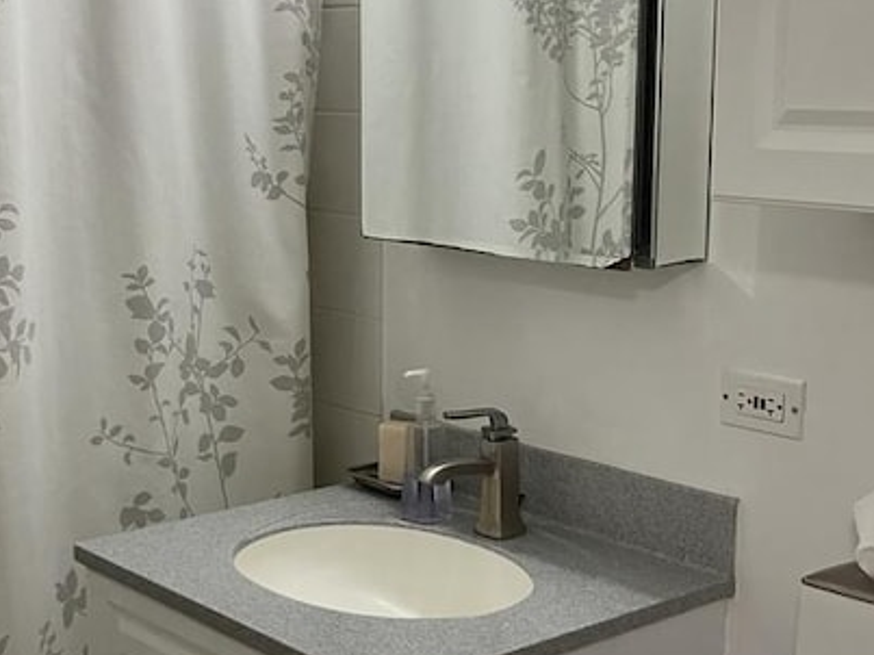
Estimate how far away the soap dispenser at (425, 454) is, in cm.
207.4
